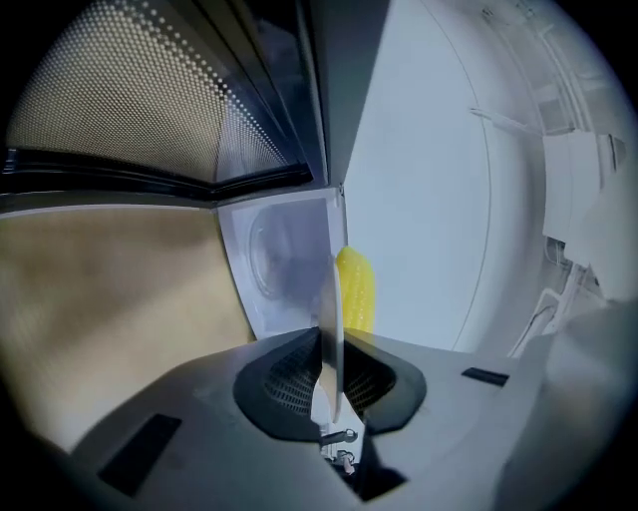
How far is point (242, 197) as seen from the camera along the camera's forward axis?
0.650 feet

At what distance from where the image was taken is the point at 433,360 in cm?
5.1

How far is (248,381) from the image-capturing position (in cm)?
4.7

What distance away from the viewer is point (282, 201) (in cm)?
22.4

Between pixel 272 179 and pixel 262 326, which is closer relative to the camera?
pixel 272 179

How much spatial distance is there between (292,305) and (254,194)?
9.46 inches

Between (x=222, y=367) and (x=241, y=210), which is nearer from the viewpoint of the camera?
(x=222, y=367)

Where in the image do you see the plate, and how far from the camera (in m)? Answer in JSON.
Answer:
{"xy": [329, 310], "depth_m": 0.097}

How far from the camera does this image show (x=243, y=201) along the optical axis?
8.63 inches

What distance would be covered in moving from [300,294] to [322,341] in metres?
0.222

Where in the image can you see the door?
[131, 111]

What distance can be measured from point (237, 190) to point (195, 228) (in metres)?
0.100

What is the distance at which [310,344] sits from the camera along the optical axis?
8.9 cm

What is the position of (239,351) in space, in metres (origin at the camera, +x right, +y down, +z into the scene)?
(-0.044, 0.053, 0.067)

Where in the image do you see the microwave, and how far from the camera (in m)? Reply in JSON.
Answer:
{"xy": [284, 264], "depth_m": 0.294}

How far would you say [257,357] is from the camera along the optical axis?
6.3 cm

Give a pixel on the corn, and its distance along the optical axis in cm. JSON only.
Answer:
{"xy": [358, 290], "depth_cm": 11.7}

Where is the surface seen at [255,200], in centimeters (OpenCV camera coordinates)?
(-10.3, -8.6, 21.9)

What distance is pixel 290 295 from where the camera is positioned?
31.7 centimetres

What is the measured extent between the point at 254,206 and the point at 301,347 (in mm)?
230

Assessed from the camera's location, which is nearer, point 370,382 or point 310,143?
point 370,382
